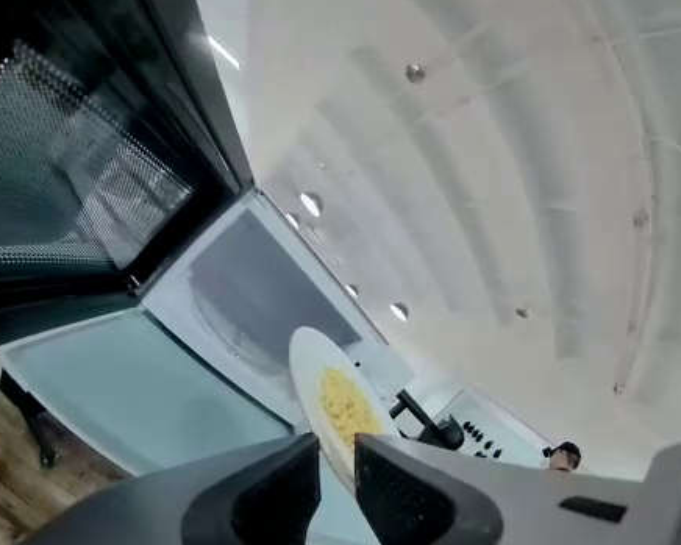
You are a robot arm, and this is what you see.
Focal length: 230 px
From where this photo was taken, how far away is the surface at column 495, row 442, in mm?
3853 mm
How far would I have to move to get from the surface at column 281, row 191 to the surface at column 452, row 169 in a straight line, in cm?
452.5 cm
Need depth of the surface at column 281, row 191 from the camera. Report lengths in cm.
640.1 cm
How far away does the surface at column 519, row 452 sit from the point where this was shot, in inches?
132.0 in
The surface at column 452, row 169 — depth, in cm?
328.0 cm
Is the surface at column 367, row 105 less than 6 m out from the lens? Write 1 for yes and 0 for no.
1
